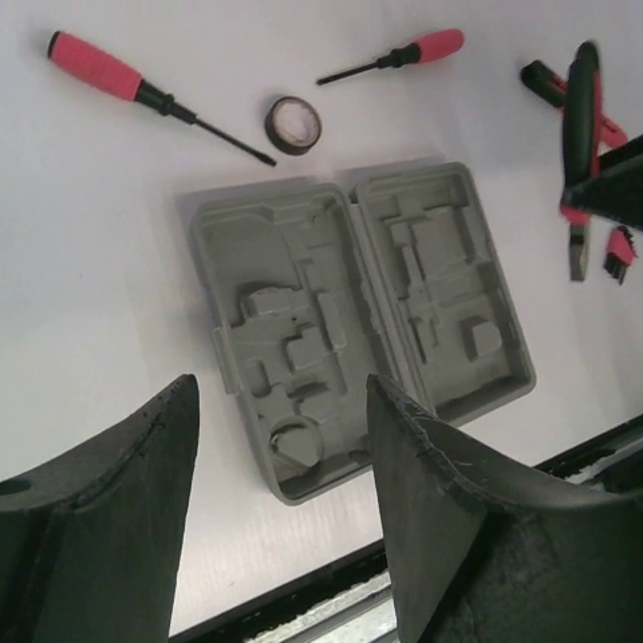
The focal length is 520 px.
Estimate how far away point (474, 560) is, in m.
0.065
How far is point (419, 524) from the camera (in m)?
0.091
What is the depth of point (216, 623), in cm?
32.2
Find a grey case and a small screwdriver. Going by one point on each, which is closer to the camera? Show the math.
Grey case: at (334, 291), depth ≈ 38.5 cm
Small screwdriver: at (81, 59), depth ≈ 31.9 cm
Depths: 31.9 < 38.5
Answer: small screwdriver
